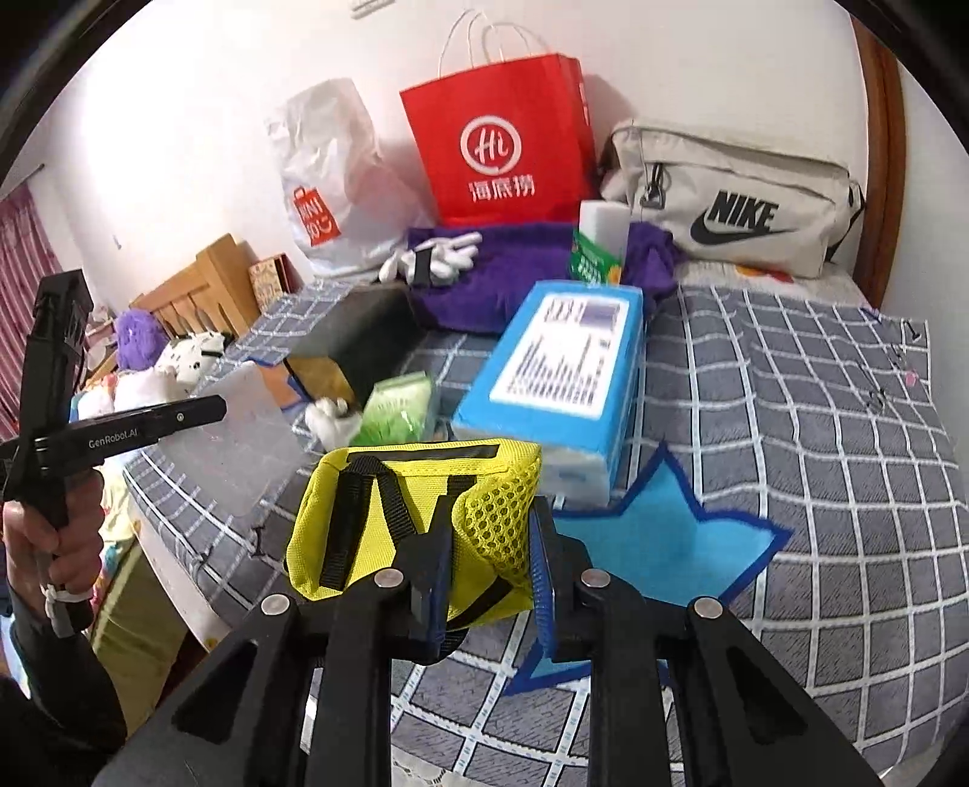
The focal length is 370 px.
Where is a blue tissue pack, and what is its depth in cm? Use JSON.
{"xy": [556, 381], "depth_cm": 20.8}
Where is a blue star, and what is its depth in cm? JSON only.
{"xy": [677, 550], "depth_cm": 17.4}
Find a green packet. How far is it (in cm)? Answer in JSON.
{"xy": [590, 263], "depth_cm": 34.6}
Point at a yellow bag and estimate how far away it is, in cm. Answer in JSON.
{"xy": [489, 479], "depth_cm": 11.3}
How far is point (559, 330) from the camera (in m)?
0.239
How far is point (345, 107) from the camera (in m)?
0.357
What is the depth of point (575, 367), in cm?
21.2
